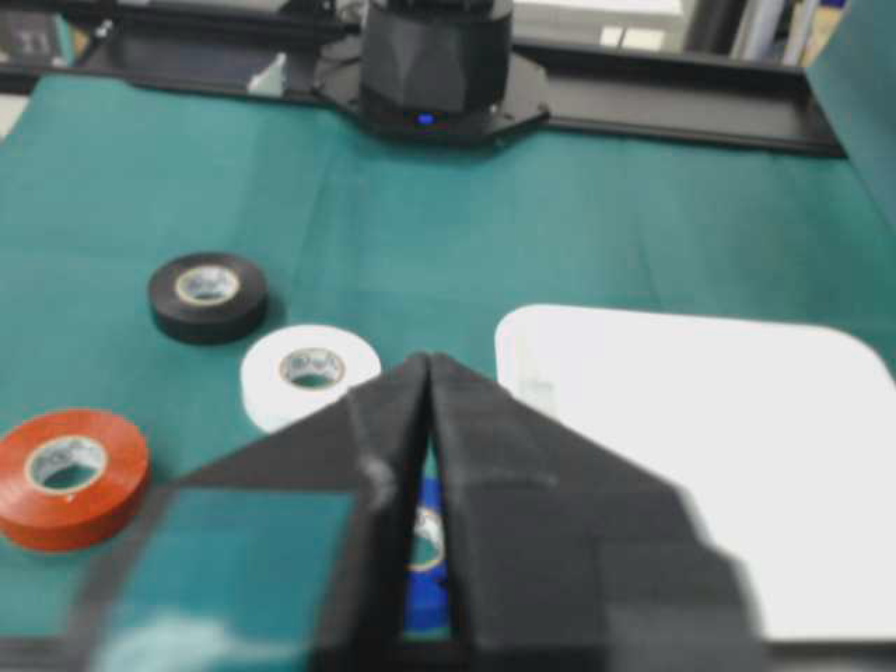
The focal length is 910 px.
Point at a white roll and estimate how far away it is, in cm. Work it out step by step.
Location: (300, 370)
Edges: (242, 397), (360, 339)
Apparent span = √((360 - 242)² + (397 - 339)²) = 131 px
Actual span ≈ 7.5 cm
Depth = focal length · actual span / apparent span = 910 · 7.5 / 131 = 52.1 cm
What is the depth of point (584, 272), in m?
0.628
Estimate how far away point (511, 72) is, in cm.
84.1
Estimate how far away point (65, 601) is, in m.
0.393
